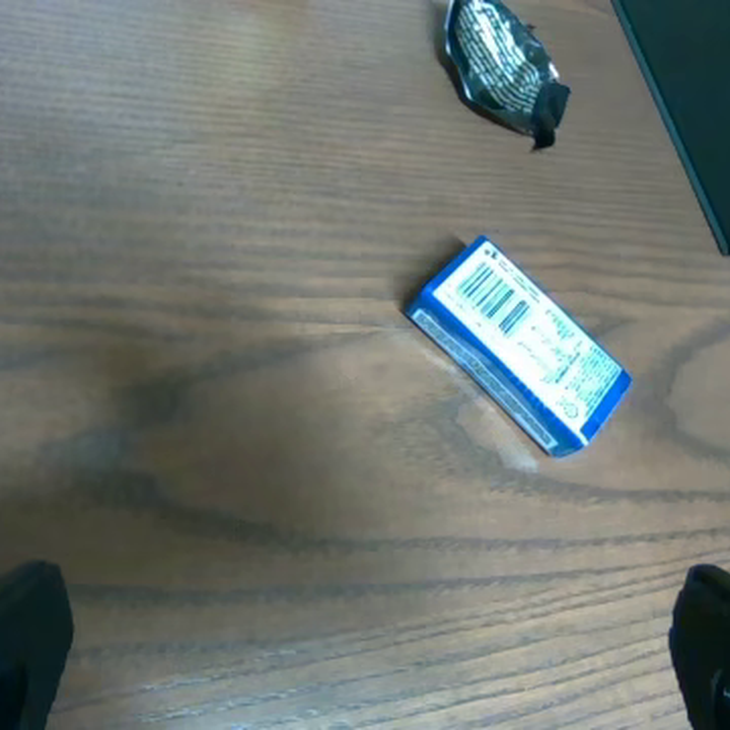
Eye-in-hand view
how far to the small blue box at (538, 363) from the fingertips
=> 146 millimeters
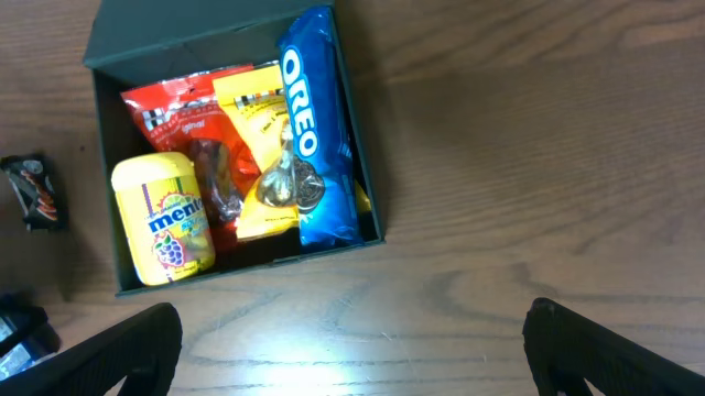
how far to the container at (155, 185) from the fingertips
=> 205 millimeters
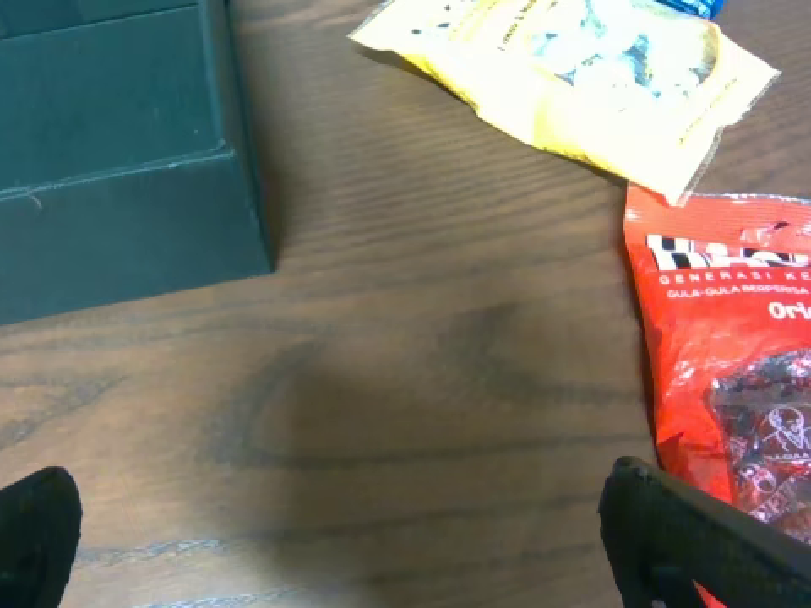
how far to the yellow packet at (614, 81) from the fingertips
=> 225 millimeters
